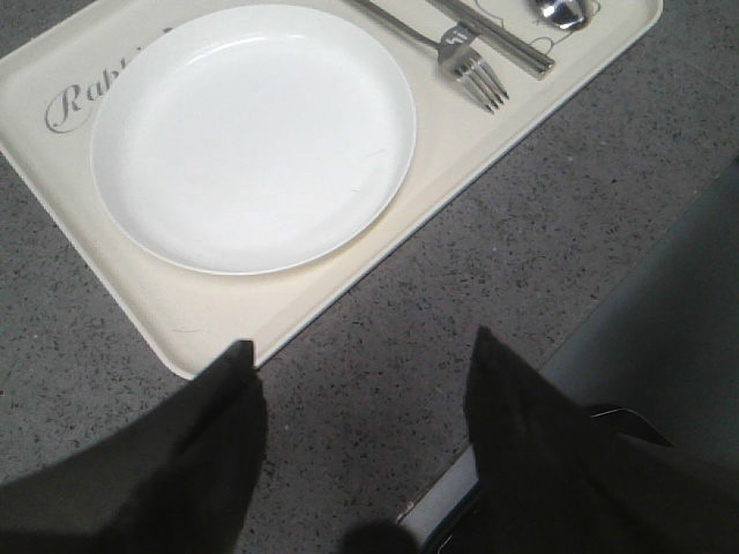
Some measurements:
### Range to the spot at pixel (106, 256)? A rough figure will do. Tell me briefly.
31 centimetres or so.

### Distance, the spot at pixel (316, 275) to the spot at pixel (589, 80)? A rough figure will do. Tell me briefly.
Straight line: 21 centimetres.

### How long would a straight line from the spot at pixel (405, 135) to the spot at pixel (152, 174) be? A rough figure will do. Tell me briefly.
Best guess: 15 centimetres.

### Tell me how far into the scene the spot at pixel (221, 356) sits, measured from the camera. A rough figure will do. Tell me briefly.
Its depth is about 10 centimetres.

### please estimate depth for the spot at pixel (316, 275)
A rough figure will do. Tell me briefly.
It's about 30 centimetres away.

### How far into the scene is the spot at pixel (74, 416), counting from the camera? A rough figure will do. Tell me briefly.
Somewhere near 28 centimetres.

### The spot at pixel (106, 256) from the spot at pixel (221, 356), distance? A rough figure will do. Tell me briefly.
Roughly 24 centimetres.

